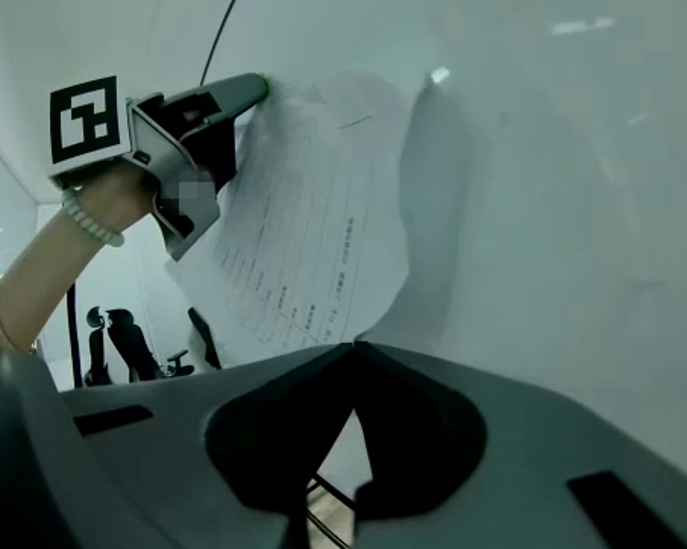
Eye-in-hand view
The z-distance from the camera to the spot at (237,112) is 0.16 m.
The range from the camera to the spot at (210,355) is 2.34 m.
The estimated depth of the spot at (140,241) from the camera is 2.13 m.
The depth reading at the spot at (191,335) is 2.42 m.
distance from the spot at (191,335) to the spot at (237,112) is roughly 2.93 m
